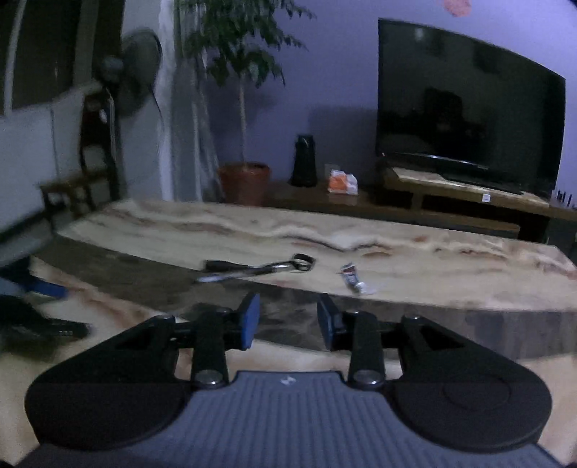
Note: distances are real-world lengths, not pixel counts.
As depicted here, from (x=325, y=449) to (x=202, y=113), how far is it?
138.7cm

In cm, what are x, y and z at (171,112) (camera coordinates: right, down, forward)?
(-59.2, -61.7, 116.5)

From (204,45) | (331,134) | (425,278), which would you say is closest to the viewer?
(425,278)

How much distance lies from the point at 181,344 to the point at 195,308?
0.818 feet

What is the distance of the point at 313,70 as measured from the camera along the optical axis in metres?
1.279

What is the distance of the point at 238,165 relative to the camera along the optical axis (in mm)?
1305

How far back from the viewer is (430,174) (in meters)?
1.060

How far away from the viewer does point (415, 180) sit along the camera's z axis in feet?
3.151

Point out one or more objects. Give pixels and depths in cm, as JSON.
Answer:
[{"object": "glossy veined marble table", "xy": [432, 266], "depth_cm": 40.0}, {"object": "crumpled small tube", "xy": [353, 276], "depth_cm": 38.0}, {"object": "black-handled screwdriver", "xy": [230, 265], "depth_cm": 38.7}]

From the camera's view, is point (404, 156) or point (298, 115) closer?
point (404, 156)

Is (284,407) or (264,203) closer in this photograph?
(284,407)

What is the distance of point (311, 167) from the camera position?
127.3 centimetres

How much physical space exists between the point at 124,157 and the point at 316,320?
141.3cm

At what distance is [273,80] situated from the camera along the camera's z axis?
4.441 ft

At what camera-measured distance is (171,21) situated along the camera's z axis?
95.2cm

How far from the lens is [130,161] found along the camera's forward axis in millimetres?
1228

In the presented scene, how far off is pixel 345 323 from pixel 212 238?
428mm

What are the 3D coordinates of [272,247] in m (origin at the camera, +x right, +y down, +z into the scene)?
(-0.028, 0.022, 0.460)
